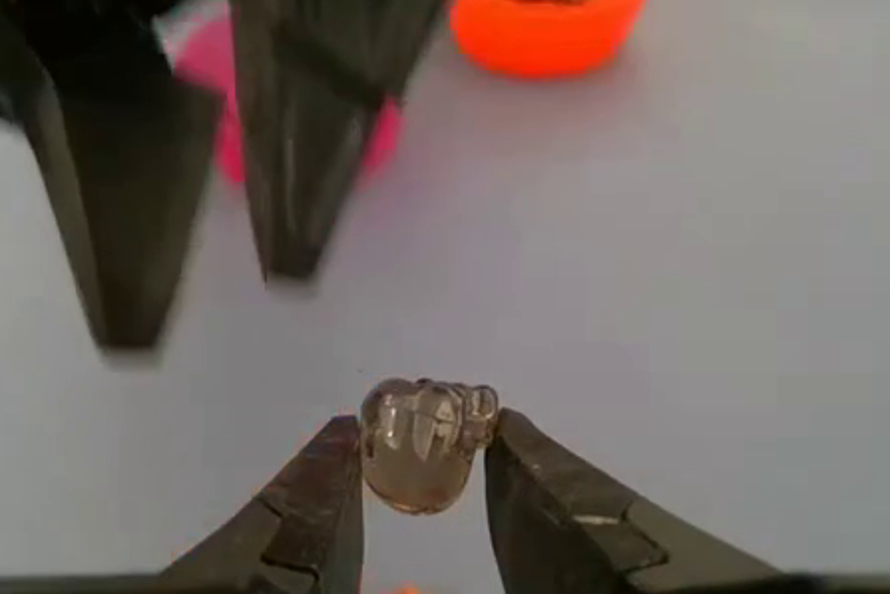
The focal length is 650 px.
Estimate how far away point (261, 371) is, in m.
0.261
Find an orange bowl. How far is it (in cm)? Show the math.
Pixel: (532, 38)
Edge pixels: (454, 33), (628, 33)
Span in the image = 628 − 454 = 174 px
True span ≈ 9.2 cm
Distance from the camera = focal length × true span / span in the image = 650 × 9.2 / 174 = 34.4 cm
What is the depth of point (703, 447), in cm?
22.8
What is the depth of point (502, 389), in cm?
24.7
